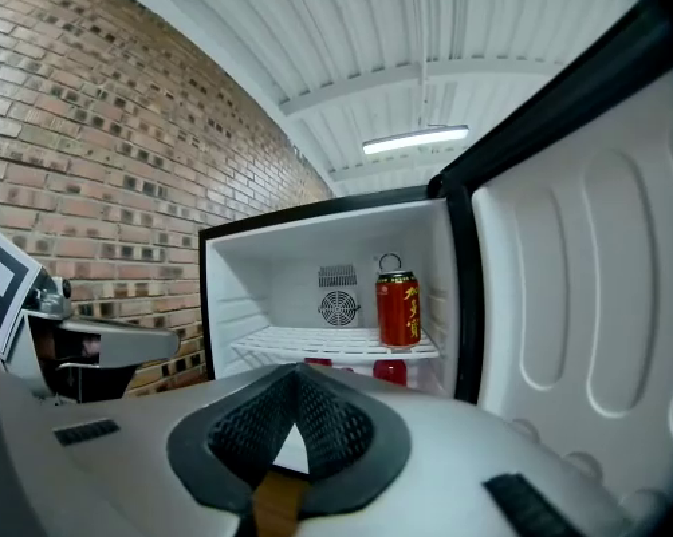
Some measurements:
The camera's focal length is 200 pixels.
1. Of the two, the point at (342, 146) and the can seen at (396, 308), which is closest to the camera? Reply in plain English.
Of the can seen at (396, 308) and the point at (342, 146), the one nearer the lens is the can seen at (396, 308).
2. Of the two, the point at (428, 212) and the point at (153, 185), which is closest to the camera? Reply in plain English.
Of the point at (153, 185) and the point at (428, 212), the one nearer the lens is the point at (428, 212).
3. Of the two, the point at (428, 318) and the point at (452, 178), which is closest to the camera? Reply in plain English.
Of the point at (452, 178) and the point at (428, 318), the one nearer the lens is the point at (452, 178).
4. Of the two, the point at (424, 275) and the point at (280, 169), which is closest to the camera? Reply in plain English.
Of the point at (280, 169) and the point at (424, 275), the one nearer the lens is the point at (424, 275).
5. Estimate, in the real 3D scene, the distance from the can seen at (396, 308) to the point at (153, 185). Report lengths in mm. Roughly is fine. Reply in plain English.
Between the can seen at (396, 308) and the point at (153, 185), the distance is 824 millimetres.
